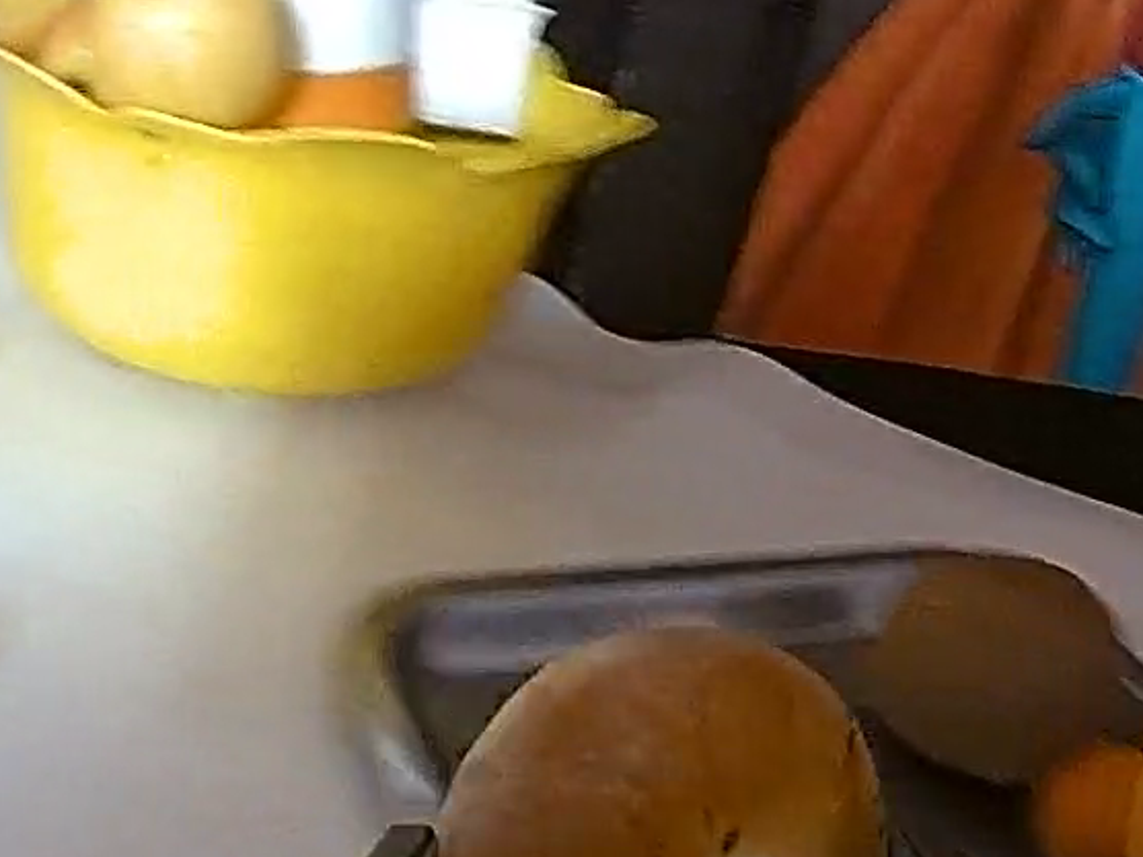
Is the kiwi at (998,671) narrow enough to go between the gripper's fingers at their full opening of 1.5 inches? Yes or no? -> no
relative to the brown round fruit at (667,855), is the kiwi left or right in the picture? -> right
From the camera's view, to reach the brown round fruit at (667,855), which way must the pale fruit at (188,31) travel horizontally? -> right
